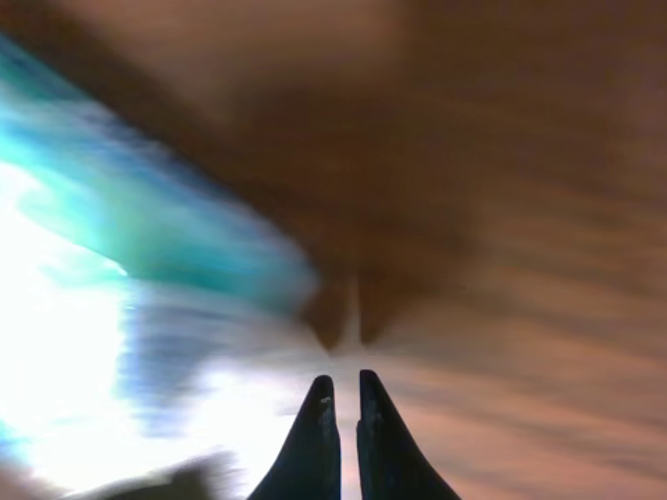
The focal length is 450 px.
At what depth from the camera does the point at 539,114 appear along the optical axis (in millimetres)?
100

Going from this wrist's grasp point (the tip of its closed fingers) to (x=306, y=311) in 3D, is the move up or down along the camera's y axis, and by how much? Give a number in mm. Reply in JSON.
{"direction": "up", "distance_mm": 20}

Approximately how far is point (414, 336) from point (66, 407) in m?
0.088

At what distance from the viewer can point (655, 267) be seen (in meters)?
0.110

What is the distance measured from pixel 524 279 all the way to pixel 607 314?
0.025 m

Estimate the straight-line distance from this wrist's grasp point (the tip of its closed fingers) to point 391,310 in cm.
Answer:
2.8

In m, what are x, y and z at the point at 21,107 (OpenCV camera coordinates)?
(-0.065, -0.030, 0.093)

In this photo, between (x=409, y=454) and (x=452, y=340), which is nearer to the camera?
(x=409, y=454)

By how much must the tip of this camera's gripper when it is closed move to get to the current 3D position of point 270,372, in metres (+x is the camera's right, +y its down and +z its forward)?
(-0.016, -0.004, 0.016)

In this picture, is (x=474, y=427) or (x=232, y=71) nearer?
(x=232, y=71)

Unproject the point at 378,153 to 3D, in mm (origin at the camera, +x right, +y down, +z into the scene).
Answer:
(10, -21, 100)

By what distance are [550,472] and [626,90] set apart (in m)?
0.100

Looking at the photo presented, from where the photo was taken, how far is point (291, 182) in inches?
3.96

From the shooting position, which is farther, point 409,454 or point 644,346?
point 644,346

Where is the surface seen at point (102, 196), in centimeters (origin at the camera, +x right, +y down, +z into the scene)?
(-5.1, -1.2, 9.8)

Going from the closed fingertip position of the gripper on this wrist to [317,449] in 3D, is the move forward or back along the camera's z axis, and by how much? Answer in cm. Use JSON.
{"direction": "back", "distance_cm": 3.1}

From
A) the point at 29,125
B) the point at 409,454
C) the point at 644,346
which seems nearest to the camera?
the point at 409,454

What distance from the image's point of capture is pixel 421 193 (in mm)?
103

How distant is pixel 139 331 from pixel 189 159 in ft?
0.140

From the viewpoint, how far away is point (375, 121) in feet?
0.323

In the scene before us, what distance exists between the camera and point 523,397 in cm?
11.7

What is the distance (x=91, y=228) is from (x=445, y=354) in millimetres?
88

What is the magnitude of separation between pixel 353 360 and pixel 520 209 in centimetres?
5.4

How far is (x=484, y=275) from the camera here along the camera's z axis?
108 mm

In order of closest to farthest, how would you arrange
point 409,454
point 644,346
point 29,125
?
point 409,454 → point 29,125 → point 644,346

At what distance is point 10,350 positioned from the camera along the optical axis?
0.106 meters

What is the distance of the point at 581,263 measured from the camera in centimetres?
10.9
